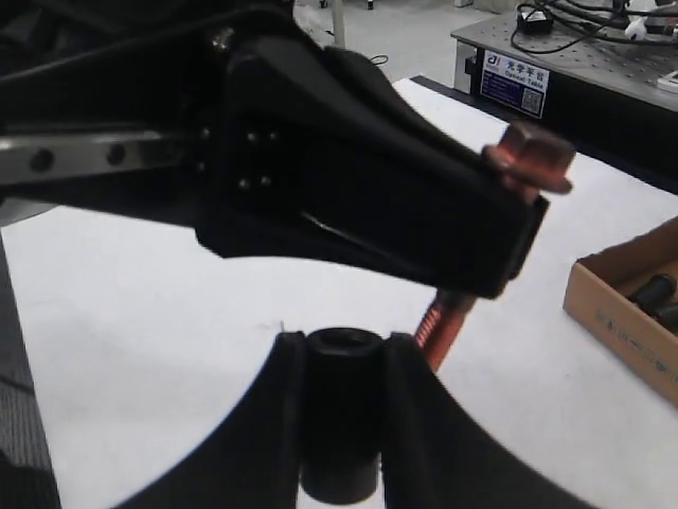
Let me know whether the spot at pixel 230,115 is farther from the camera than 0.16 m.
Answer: nope
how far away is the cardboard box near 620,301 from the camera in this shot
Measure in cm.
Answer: 36.4 cm
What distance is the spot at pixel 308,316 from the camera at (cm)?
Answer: 44.4 cm
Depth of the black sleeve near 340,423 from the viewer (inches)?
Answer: 4.1 in
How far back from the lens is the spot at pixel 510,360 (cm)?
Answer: 39.1 cm
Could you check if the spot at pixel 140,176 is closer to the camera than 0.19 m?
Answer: yep
